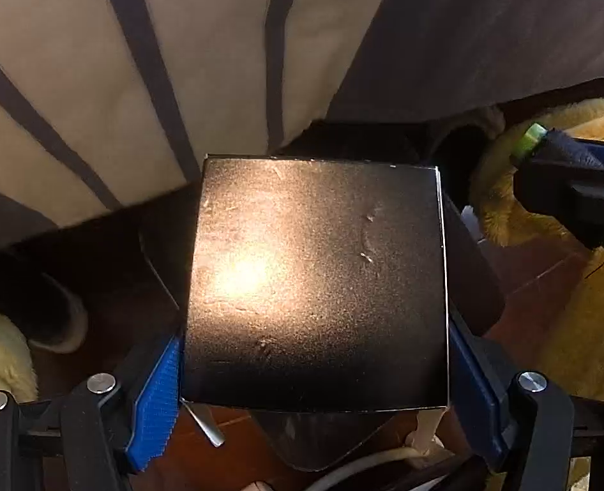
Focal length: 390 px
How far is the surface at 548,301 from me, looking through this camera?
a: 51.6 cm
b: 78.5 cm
a
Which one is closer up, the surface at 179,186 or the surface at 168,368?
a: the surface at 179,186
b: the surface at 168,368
b
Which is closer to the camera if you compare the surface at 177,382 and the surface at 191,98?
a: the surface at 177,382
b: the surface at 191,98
a
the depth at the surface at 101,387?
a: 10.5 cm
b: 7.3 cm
b
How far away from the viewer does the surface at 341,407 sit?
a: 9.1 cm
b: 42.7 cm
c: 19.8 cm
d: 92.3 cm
a
